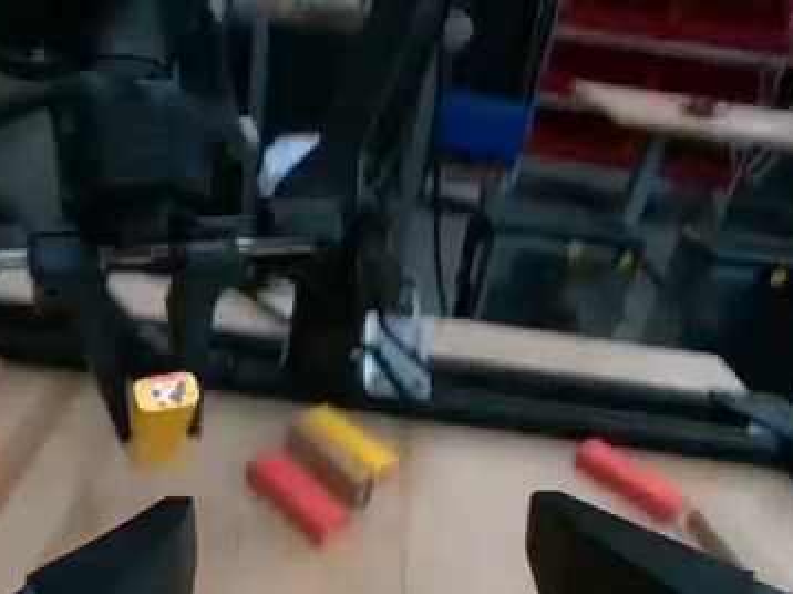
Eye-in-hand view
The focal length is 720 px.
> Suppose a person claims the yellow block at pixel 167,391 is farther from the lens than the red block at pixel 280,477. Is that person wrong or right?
wrong
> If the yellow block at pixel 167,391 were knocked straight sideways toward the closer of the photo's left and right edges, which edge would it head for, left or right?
left
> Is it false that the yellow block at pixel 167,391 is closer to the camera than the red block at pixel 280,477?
no
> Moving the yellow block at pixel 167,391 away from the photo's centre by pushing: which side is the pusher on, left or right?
right
